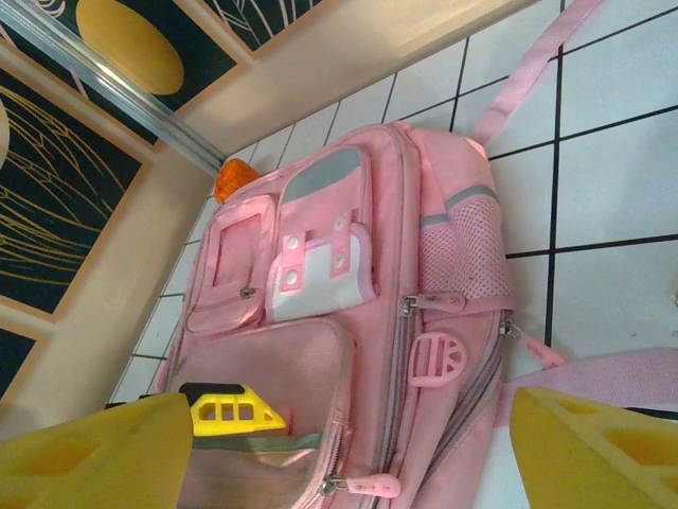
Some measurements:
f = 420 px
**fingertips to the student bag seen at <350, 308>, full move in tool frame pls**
right by 0.006 m / down by 0.104 m / forward by 0.202 m

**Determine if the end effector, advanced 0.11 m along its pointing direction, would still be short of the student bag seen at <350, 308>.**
yes

